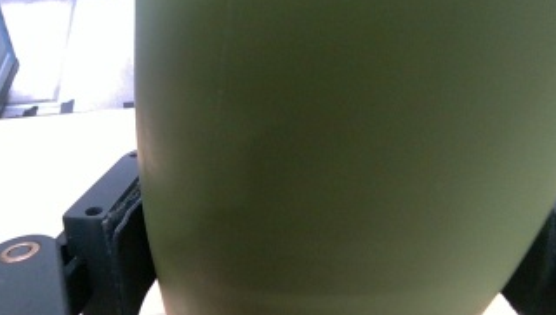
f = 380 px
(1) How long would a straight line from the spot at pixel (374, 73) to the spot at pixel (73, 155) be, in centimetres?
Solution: 36.8
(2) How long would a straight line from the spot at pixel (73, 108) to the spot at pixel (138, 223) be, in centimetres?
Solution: 174.7
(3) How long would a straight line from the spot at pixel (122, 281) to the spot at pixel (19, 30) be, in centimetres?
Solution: 267.3
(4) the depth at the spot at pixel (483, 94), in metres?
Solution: 0.045
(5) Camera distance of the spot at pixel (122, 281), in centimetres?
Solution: 7.3
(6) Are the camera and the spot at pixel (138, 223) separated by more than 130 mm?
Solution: No
